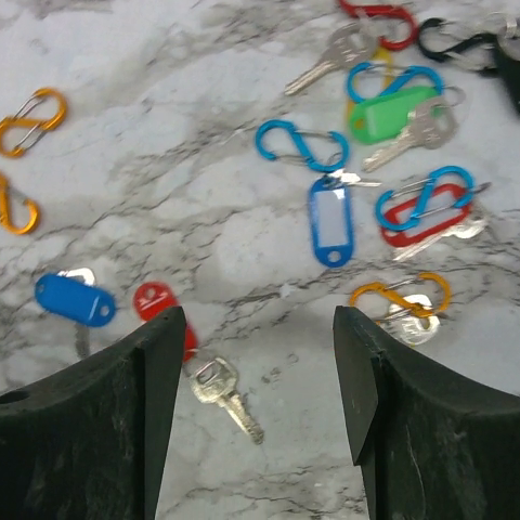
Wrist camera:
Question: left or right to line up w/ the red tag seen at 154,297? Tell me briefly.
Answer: From what I can see, left.

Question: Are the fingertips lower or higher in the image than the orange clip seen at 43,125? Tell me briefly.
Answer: The fingertips are lower in the image.

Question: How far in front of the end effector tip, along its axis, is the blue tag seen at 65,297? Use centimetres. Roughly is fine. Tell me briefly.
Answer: Still 6 cm.

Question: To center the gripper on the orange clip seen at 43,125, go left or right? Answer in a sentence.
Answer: I'm going with left.

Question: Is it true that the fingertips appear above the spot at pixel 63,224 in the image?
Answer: No.

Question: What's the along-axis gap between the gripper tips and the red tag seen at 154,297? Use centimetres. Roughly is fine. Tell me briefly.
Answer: Still 6 cm.

